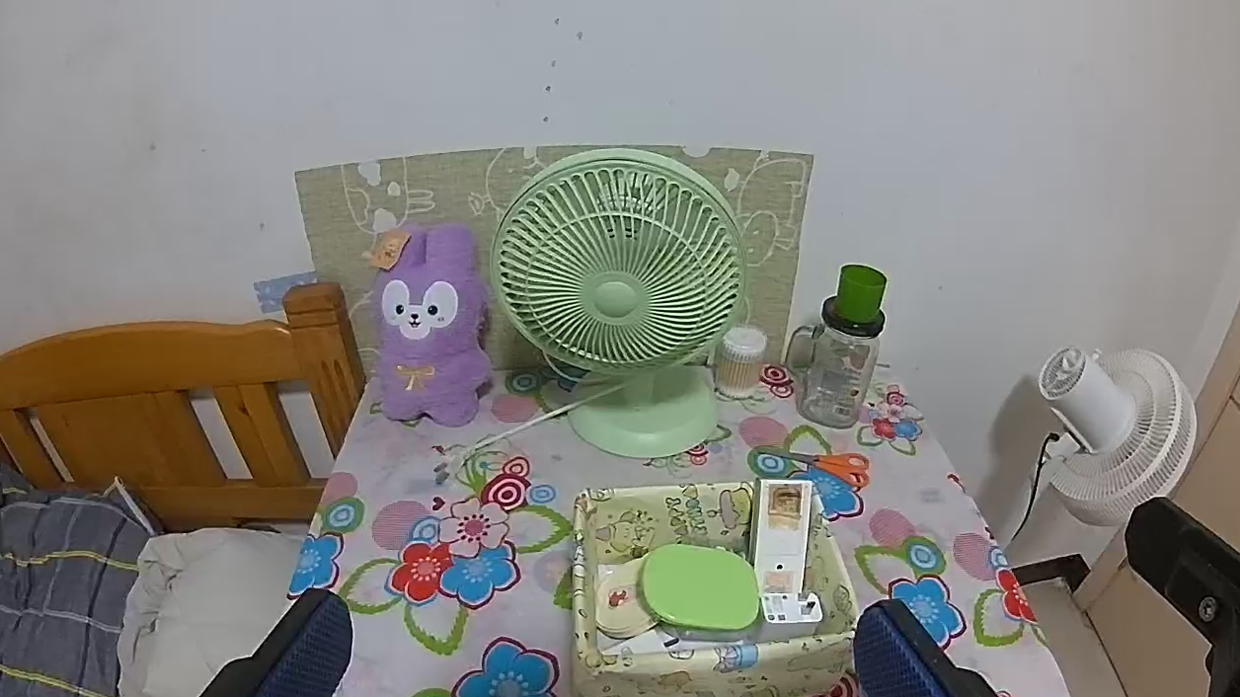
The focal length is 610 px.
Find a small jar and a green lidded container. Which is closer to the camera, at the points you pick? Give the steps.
Small jar: at (740, 363), depth ≈ 69.7 cm
Green lidded container: at (701, 587), depth ≈ 43.8 cm
Depths: 43.8 < 69.7
Answer: green lidded container
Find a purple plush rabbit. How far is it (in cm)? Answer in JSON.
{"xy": [429, 324], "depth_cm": 63.1}
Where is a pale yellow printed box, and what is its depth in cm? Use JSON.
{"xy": [711, 681], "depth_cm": 37.7}
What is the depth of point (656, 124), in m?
0.595
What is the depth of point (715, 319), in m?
0.513
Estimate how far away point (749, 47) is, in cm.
53.9
